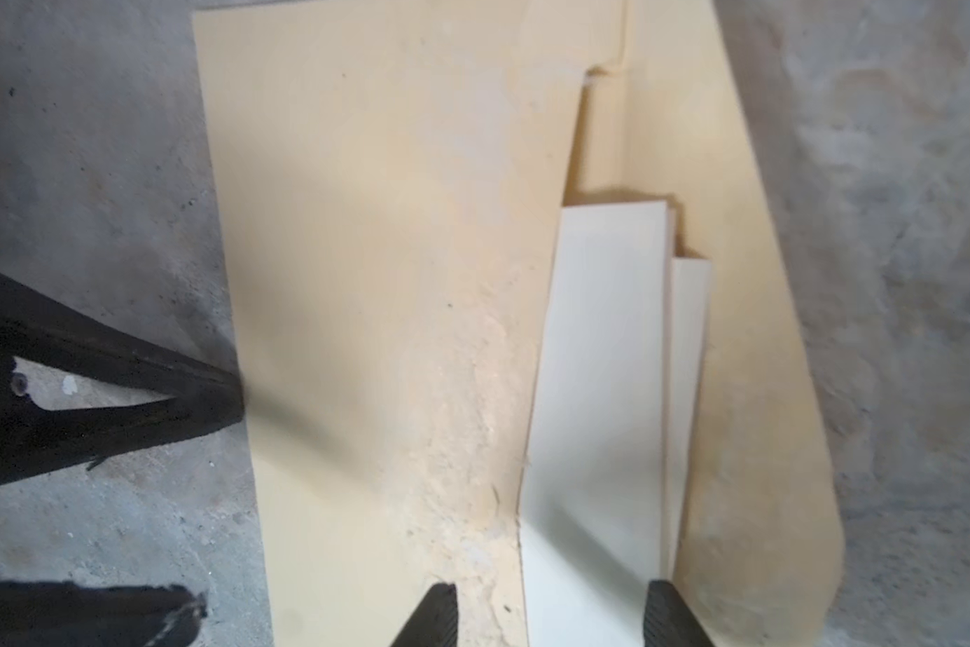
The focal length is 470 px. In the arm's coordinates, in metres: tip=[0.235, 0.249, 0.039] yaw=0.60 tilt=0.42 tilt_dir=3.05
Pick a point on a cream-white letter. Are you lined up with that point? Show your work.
Cream-white letter: pixel (606, 361)
Spot straight below the gripper: (566, 544)
Gap right in the picture ≈ 0.009 m
Gap up in the picture ≈ 0.043 m
Picture right, in the arm's axes = (cos(yaw), sin(yaw)) = (cos(0.60), sin(0.60)) = (0.825, 0.565)
Picture up, in the arm's axes = (-sin(yaw), cos(yaw)) = (-0.565, 0.825)
Move = gap right × picture right + gap up × picture up = 0.009 × (0.825, 0.565) + 0.043 × (-0.565, 0.825) = (-0.017, 0.041) m
Target = tip + move = (0.235, 0.249) + (-0.017, 0.041) = (0.218, 0.290) m
Distance to move = √((-0.017)² + 0.041²) = 0.044 m
Lined up (within 0.02 m)? 0.044 ≥ 0.02, so no
